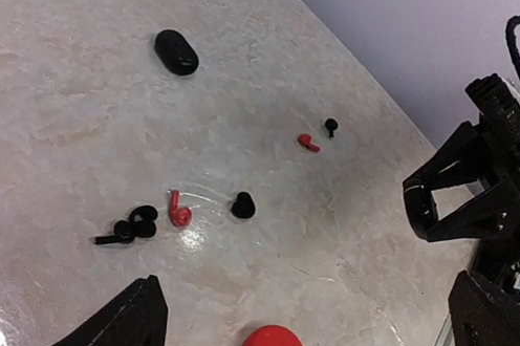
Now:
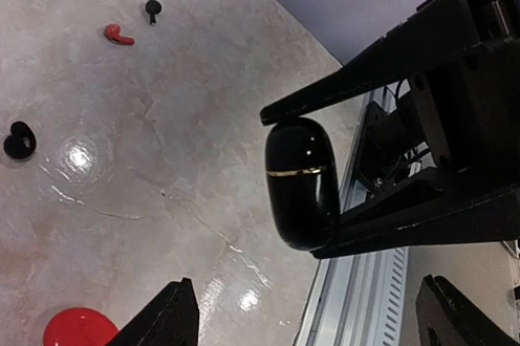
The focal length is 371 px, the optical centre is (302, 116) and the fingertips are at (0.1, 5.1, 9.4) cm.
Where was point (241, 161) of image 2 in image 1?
[391, 252]
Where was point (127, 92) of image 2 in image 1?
[315, 187]
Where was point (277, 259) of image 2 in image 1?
[409, 327]
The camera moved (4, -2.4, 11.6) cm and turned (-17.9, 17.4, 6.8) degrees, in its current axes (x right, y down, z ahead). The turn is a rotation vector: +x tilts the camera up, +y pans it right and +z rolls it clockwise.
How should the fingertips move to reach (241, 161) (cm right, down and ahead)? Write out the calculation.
Same point in image 1: (391, 252)
Lens distortion: too large to triangulate
Depth ~ 34.7 cm
Right of the camera = (x - centre x) * depth / focal length = (241 - 302) * 34.7 / 371 = -5.7 cm
Down from the camera = (y - centre y) * depth / focal length = (161 - 116) * 34.7 / 371 = 4.2 cm
Offset = (right, down, depth) - fingertips = (-5.7, 4.2, 34.7) - (0.1, 5.1, 9.4) = (-5.8, -0.9, 25.3) cm
Would closing now pinch that exact spot? no
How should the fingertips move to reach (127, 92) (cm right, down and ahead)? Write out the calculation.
Same point in image 1: (315, 187)
Lens distortion: too large to triangulate
Depth ~ 29.7 cm
Right of the camera ~ -15.2 cm
Down from the camera ~ -2.0 cm
Offset = (right, down, depth) - fingertips = (-15.2, -2.0, 29.7) - (0.1, 5.1, 9.4) = (-15.3, -7.1, 20.3) cm
Would closing now pinch that exact spot? no
